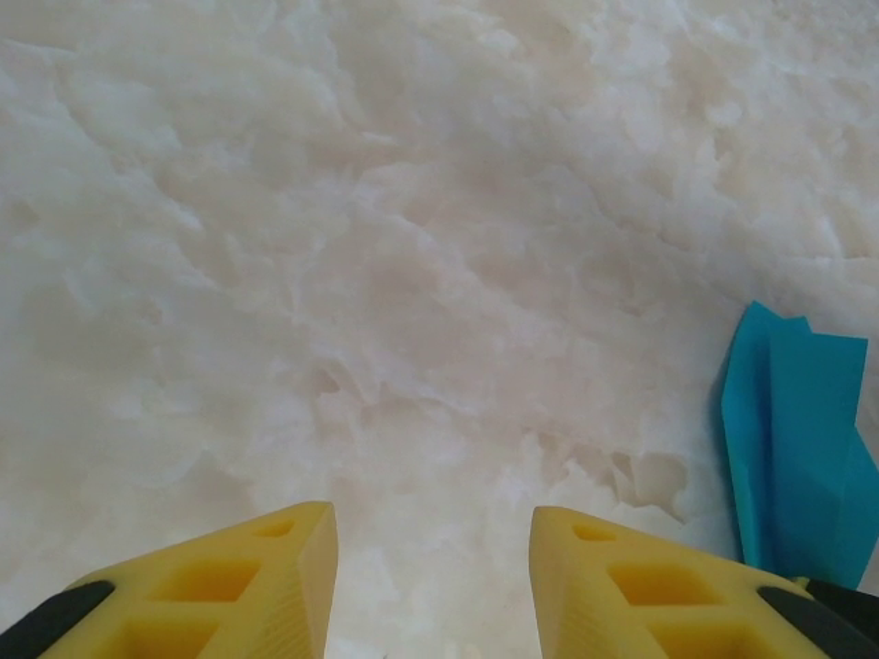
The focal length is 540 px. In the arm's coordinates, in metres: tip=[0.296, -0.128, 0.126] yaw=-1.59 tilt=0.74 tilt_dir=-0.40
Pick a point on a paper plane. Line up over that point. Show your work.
Paper plane: at (797, 453)
Going straight down, the gripper lands at: (335, 490)
Gap right in the image ≈ 0.199 m
Gap up in the image ≈ 0.015 m
Image right, in the arm's axes = (cos(yaw), sin(yaw)) = (cos(-1.59), sin(-1.59)) = (-0.019, -1.000)
Image up, in the arm's axes = (-sin(yaw), cos(yaw)) = (1.000, -0.019)
Move = gap right × image right + gap up × image up = 0.199 × (-0.019, -1.000) + 0.015 × (1.000, -0.019) = (0.011, -0.199) m
Target = tip + move = (0.296, -0.128) + (0.011, -0.199) = (0.307, -0.327) m
Length of the move = √(0.011² + (-0.199)²) = 0.199 m
Lined up to begin with (within 0.02 m)? 0.199 ≥ 0.02, so no
